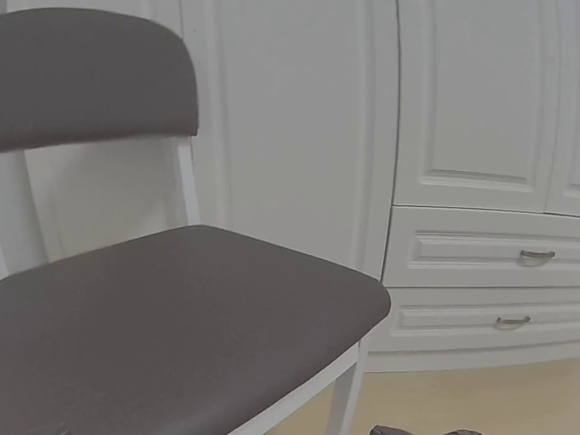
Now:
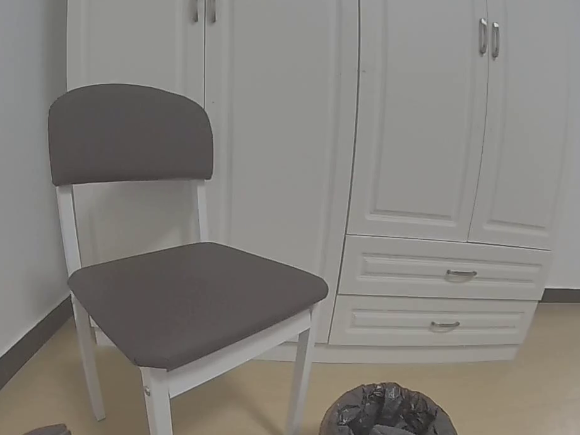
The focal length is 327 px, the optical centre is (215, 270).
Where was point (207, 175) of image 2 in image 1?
[191, 130]
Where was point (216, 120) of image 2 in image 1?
[200, 55]
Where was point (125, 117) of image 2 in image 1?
[57, 52]
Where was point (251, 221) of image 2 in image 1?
[260, 192]
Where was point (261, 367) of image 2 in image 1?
hidden
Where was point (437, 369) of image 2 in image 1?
[500, 375]
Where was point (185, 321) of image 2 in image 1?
[112, 397]
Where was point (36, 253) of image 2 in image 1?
[3, 251]
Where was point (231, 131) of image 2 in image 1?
[224, 69]
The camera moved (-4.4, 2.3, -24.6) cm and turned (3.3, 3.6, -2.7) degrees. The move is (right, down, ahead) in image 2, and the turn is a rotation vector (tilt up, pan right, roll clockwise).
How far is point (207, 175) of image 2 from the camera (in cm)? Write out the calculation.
In image 1: (191, 130)
Lens distortion: too large to triangulate
Estimated depth: about 78.7 cm
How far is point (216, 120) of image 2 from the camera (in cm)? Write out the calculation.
In image 1: (200, 55)
Lens distortion: too large to triangulate
Estimated depth: about 81.0 cm
